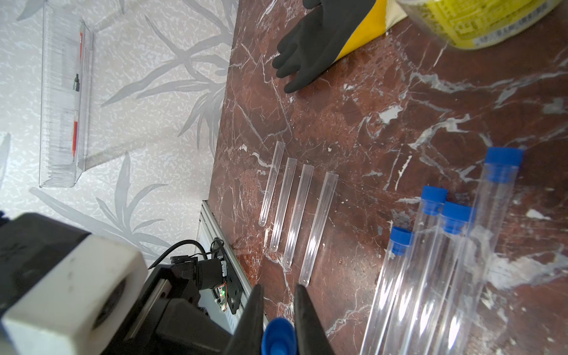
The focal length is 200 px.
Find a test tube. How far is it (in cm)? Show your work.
Location: (279, 149)
Edge pixels: (260, 226), (281, 141)
Size in the image = sqrt((281 - 260)**2 + (226 - 141)**2) = 88 px
Actual size ~ 15.3 cm
Depth = focal length * actual size / size in the image = 200 * 15.3 / 88 = 34.8 cm
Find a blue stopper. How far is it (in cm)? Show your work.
Location: (456, 213)
Edge pixels: (451, 233), (458, 204)
Size in the image = sqrt((458 - 451)**2 + (233 - 204)**2) = 30 px
Actual size ~ 2.0 cm
Depth = focal length * actual size / size in the image = 200 * 2.0 / 30 = 13.3 cm
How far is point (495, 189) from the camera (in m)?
0.13
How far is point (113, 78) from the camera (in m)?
0.53
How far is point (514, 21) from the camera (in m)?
0.12
